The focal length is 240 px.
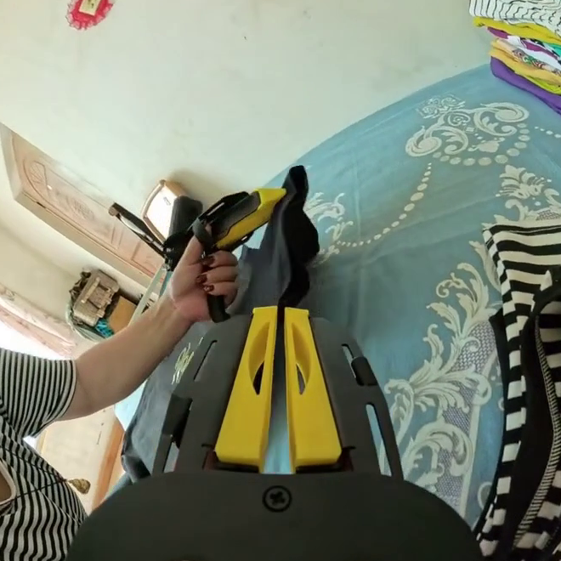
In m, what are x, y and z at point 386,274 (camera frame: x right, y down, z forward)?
(0.127, -0.010, 0.272)

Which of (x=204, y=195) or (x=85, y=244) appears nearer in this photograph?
(x=204, y=195)

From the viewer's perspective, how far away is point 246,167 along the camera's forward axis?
36.82 inches

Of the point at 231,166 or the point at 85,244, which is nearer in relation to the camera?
the point at 231,166

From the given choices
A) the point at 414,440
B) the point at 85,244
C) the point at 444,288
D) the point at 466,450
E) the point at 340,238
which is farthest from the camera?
the point at 85,244

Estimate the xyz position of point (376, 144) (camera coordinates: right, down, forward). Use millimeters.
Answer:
(219, -323, 490)

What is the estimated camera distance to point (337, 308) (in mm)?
301

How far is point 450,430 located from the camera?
0.130m

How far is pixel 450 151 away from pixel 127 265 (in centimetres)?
259.9

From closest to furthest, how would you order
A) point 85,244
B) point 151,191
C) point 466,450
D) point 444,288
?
point 466,450 → point 444,288 → point 151,191 → point 85,244

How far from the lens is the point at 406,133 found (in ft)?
1.400

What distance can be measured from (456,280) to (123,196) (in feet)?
5.295

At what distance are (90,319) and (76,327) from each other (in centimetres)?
28.3

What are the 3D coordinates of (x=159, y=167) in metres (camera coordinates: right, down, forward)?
(-0.579, -0.565, 1.021)

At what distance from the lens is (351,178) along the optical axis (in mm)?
478

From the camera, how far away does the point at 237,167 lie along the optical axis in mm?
946

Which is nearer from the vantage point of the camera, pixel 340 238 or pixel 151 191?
pixel 340 238

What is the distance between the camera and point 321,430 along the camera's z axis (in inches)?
2.36

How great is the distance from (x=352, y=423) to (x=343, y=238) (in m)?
0.348

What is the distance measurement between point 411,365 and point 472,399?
0.211 ft

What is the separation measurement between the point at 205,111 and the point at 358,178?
680mm

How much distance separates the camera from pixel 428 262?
9.33 inches

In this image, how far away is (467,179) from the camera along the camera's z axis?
0.252 m
